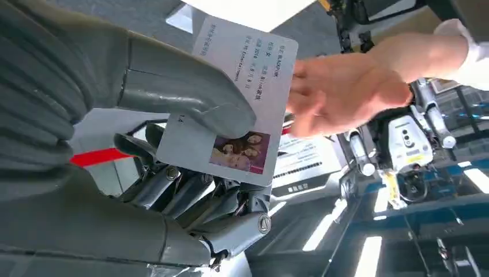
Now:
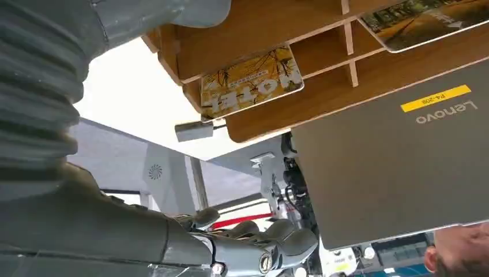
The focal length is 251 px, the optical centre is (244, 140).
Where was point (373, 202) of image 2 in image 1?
out of view
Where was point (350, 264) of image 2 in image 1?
[425, 155]
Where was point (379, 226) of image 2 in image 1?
out of view
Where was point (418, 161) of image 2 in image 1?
out of view
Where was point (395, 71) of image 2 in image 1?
out of view
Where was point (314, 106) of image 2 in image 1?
out of view
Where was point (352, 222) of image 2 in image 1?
out of view
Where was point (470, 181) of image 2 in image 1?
out of view
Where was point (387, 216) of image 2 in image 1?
out of view
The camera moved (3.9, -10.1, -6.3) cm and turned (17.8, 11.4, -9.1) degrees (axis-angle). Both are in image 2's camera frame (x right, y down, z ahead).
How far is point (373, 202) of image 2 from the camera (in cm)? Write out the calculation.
In image 1: out of view, so can't triangulate
Depth ≈ 27.6 cm
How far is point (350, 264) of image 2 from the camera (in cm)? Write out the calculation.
In image 1: (425, 155)
Lens distortion: small
With the camera's turn undone = (425, 155) rotated by (-17.8, -11.4, 9.1) degrees = (359, 255)
Disparity in x = 359 − 350 = 9 px, too small to triangulate
Depth ≈ 177.9 cm
